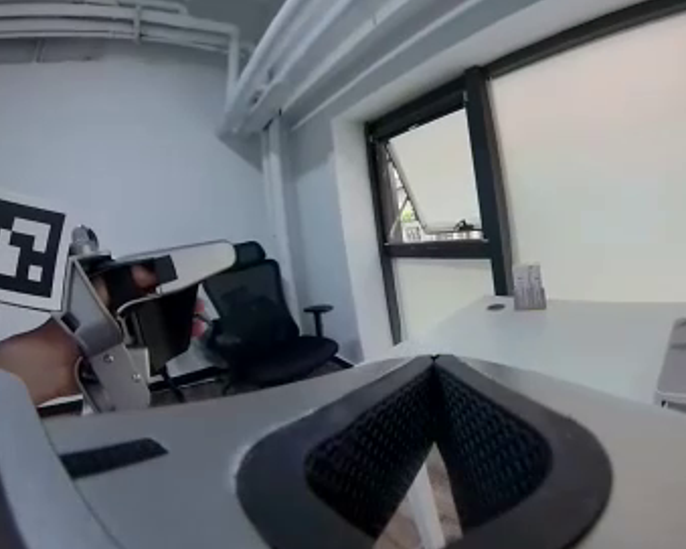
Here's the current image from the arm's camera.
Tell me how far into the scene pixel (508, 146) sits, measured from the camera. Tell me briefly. Roughly 115.7 centimetres.
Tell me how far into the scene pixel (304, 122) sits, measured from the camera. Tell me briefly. Roughly 215.9 centimetres.
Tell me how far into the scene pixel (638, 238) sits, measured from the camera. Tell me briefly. Roughly 78.0 centimetres.
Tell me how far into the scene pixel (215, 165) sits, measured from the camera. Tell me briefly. Roughly 241.2 centimetres.
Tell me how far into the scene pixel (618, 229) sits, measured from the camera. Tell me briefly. Roughly 84.0 centimetres.
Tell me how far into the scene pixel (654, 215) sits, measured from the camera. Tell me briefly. Roughly 70.5 centimetres.
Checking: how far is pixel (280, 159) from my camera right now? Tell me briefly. 229.3 centimetres from the camera.
